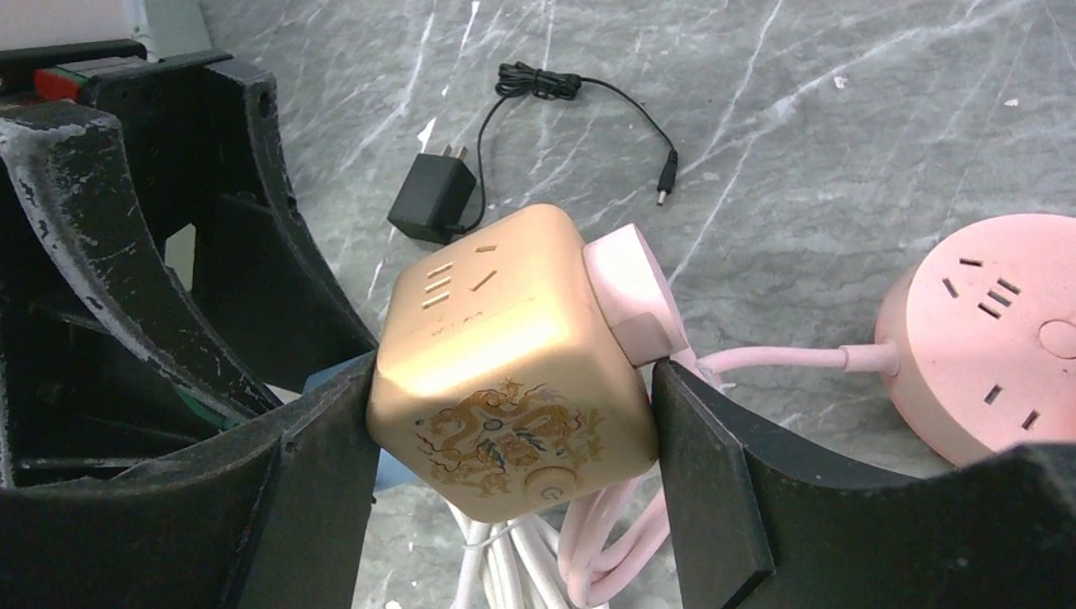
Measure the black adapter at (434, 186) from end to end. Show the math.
Actual size ≈ 5.6 cm
Edges: (421, 240), (443, 153)
Size in pixels = sqrt((443 - 421)^2 + (240 - 153)^2) = 90 px
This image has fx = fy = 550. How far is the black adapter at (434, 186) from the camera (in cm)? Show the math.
Distance from the camera = focal length * actual size / size in pixels = 550 * 5.6 / 90 = 34.2 cm
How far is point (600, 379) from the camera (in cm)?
11.6
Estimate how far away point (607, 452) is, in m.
0.125
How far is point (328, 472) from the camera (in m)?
0.102
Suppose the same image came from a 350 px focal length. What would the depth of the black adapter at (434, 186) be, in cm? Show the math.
Distance from the camera = focal length * actual size / size in pixels = 350 * 5.6 / 90 = 21.8 cm
